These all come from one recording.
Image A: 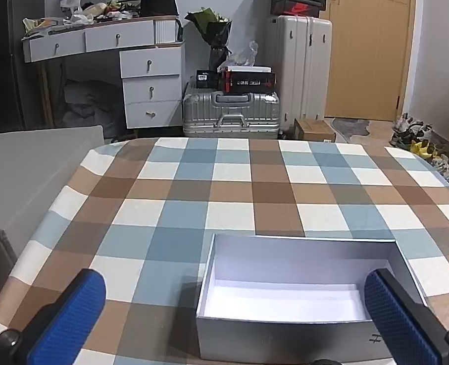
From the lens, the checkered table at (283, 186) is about 19.0 in away.
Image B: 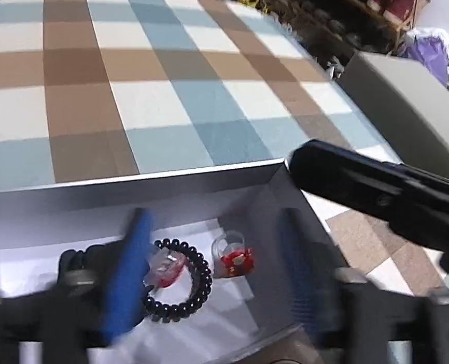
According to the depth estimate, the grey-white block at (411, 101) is 16.7 in from the camera.
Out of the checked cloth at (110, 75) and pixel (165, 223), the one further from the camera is the checked cloth at (110, 75).
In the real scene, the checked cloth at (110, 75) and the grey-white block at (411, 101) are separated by 16.9 in, point to point.
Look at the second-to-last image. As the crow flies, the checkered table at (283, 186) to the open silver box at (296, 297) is 9.0 in.
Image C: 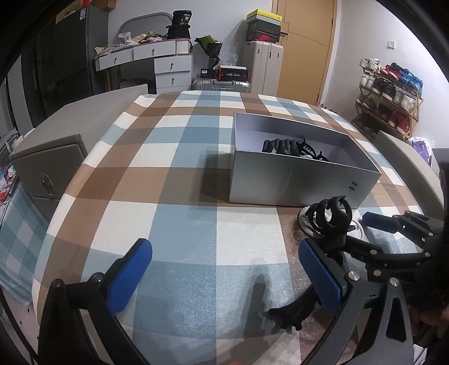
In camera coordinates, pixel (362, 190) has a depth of 6.4 in.
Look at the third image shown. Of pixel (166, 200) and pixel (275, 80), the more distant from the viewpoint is pixel (275, 80).
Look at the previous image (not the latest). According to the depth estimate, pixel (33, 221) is 5.7 in from the camera.
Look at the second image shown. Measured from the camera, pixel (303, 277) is 3.4 in away.
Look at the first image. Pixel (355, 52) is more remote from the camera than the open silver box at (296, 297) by 67.4 in.
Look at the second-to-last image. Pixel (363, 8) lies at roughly 47.7 in from the camera.
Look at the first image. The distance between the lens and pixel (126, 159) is 21.8 in.
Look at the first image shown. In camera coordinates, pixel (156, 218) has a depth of 15.9 in.
